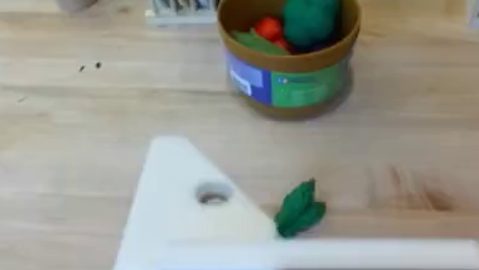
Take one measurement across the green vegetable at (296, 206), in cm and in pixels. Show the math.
Physical size: about 3.2 cm
Opposite edges: (289, 193), (308, 228)
Size in pixels = sqrt((308 - 289)^2 + (228 - 193)^2) = 40 px
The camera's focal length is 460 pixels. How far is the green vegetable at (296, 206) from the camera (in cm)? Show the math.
Depth = focal length * physical size / size in pixels = 460 * 3.2 / 40 = 36.8 cm
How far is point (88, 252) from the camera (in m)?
0.382
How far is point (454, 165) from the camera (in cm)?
42.8
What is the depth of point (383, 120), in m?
0.469
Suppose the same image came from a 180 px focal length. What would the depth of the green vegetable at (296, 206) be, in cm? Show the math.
Depth = focal length * physical size / size in pixels = 180 * 3.2 / 40 = 14.4 cm
